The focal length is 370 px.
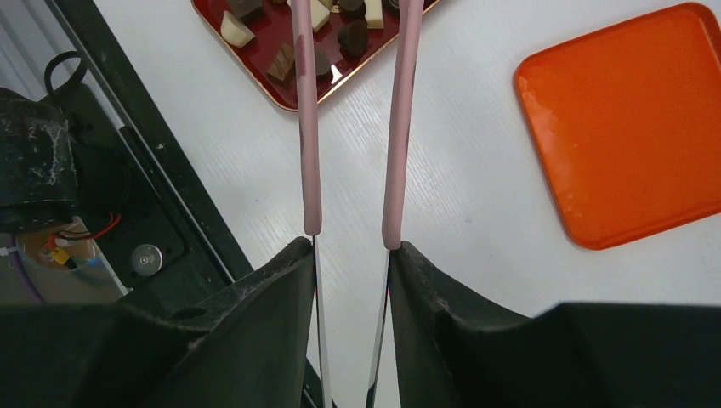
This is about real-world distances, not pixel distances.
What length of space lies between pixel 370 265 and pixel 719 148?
1.089 ft

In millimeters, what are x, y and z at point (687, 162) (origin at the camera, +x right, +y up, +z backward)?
(298, 36, -328)

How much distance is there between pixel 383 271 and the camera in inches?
13.27

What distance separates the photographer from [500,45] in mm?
341

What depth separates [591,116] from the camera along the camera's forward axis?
332 millimetres

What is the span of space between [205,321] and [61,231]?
1.189 ft

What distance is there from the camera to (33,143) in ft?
0.739

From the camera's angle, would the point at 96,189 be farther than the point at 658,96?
No

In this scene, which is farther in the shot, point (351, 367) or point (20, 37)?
point (20, 37)

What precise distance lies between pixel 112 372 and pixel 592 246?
375 mm

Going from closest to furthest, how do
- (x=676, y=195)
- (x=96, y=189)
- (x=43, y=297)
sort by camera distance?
(x=96, y=189)
(x=676, y=195)
(x=43, y=297)

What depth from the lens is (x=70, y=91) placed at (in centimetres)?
34.9

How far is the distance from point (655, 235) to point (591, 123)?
0.383ft

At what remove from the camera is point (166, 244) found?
1.111 ft

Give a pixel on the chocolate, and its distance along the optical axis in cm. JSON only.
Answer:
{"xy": [353, 36], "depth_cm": 32.9}

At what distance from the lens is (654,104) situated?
33.1 cm

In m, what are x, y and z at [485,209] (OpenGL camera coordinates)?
(0.117, -0.006, -0.336)

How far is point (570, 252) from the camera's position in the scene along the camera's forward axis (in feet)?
1.086
